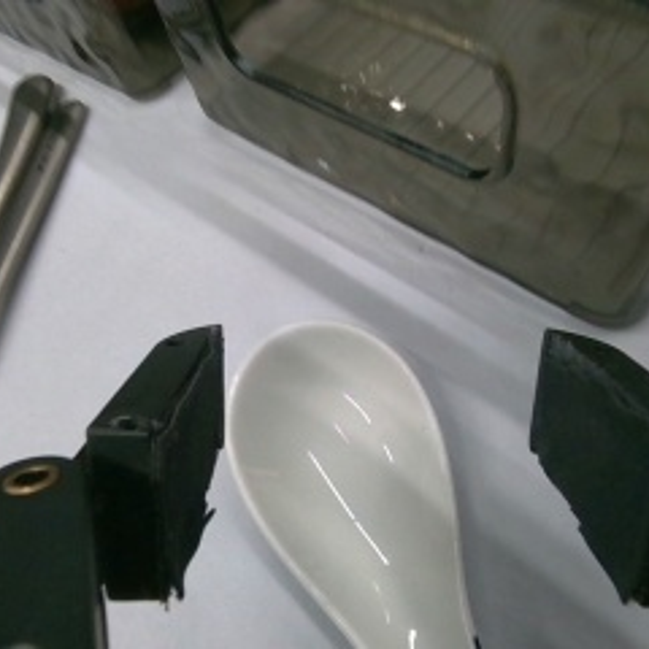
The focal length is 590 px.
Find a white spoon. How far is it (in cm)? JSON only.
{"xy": [336, 450], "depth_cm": 12.3}
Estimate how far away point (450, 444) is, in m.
0.130
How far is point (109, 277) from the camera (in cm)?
17.3
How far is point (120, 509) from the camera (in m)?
0.065
